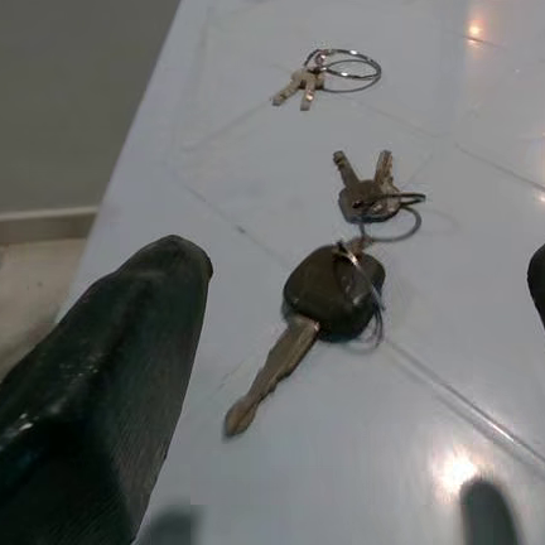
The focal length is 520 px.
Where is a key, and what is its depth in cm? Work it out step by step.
Pixel: (358, 203)
Endpoints: (343, 188), (392, 182)
Apparent span = √((392 − 343)² + (188 − 182)²) = 49 px
Real span ≈ 2.3 cm
Distance from the camera = focal length × real span ÷ apparent span = 520 × 2.3 ÷ 49 = 24.4 cm
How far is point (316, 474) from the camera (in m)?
0.147
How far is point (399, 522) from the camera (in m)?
0.137
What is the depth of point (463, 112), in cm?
28.7
